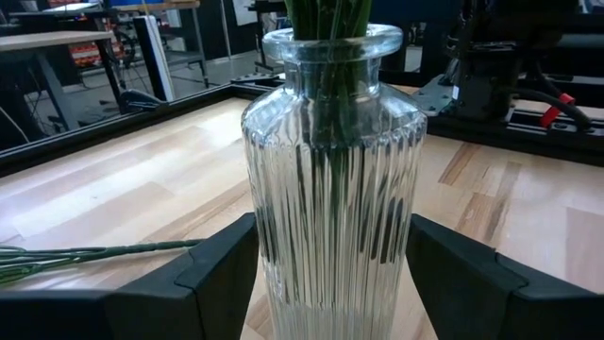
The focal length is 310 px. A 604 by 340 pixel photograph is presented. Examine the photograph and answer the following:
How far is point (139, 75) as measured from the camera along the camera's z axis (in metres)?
3.156

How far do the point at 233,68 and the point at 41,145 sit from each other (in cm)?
452.1

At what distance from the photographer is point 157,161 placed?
12.47 inches

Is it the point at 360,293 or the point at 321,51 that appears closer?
the point at 321,51

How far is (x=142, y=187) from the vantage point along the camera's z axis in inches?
10.73

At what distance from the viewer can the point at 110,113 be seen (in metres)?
2.811

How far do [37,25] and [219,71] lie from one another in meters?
2.306

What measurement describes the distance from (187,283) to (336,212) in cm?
3.9

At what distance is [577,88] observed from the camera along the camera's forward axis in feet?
1.547

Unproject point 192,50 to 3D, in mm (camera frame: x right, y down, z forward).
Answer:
(-1434, -1569, 3902)

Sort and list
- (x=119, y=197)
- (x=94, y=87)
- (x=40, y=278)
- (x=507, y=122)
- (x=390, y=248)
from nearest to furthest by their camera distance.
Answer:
(x=390, y=248)
(x=40, y=278)
(x=119, y=197)
(x=507, y=122)
(x=94, y=87)

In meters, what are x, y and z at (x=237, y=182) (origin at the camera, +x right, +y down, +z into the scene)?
(-0.060, 0.009, 0.272)

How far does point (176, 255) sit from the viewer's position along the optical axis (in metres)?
0.197

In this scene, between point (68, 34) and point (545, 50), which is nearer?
point (545, 50)

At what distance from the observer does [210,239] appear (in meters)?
0.083

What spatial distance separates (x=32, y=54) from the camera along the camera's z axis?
5.568 feet

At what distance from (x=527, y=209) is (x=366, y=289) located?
189mm

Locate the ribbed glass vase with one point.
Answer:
[329,179]
